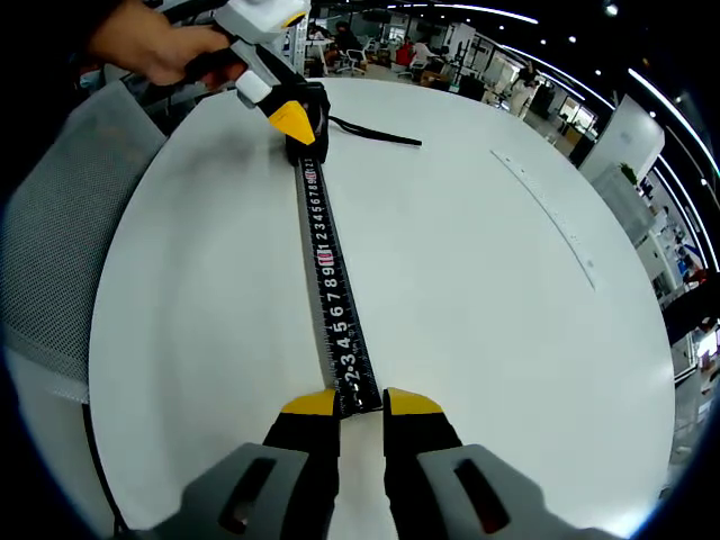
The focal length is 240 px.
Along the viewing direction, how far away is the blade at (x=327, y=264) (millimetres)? Roughly 160 mm.
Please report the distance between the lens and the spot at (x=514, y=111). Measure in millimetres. Roughly 3461 mm.
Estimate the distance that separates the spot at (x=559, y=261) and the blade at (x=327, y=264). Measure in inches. Roughly 10.8 in.
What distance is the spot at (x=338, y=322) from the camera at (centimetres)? Roughly 13.7 cm.
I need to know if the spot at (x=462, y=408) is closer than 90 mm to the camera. No.
